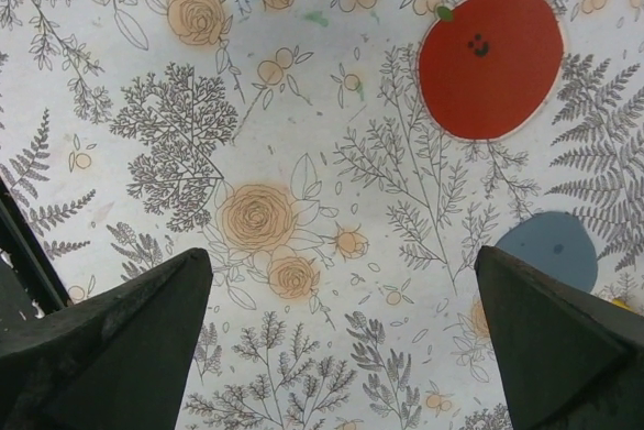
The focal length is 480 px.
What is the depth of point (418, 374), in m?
0.32
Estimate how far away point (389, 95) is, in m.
0.25
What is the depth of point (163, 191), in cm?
24.5
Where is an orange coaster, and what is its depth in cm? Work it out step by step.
Position in the image: (490, 51)
Opposite edges: (421, 90), (560, 38)
Span in pixels = √((560 − 421)² + (90 − 38)²) = 148 px
Real span ≈ 8.4 cm
Depth = focal length × real span ÷ span in pixels = 480 × 8.4 ÷ 148 = 27.2 cm
